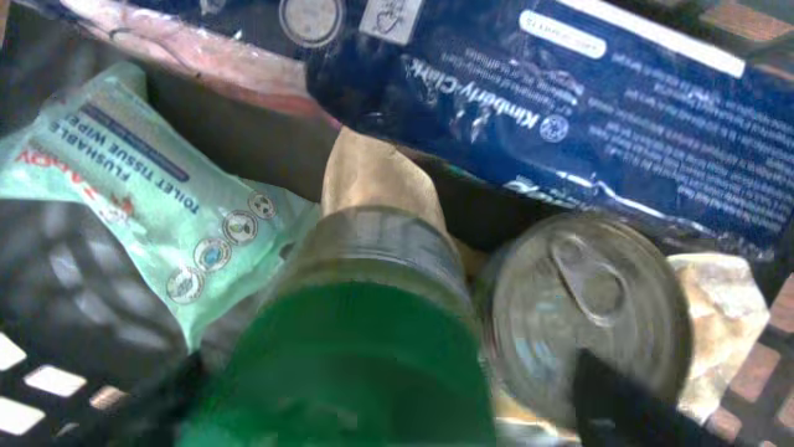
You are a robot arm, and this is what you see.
<question>Distance from the jaw tips to the mint wipes pack at [138, 200] along the approach axis? Answer in millimeters.</question>
<answer>68</answer>
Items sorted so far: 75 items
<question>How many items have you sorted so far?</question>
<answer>I've sorted 75 items so far.</answer>
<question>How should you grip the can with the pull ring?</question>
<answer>Grasp it firmly around its sides and avoid tugging on the ring, so it doesn't open.</answer>
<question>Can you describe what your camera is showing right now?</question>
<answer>I'm looking down into a dark basket with slotted sides that holds a pale green pack of wipes, a dark blue plastic package, a metal can and some brown papery material, with a blurry green-topped object close to the camera.</answer>
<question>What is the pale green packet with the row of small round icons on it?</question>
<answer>It's a pack of flushable toilet tissue wipes.</answer>
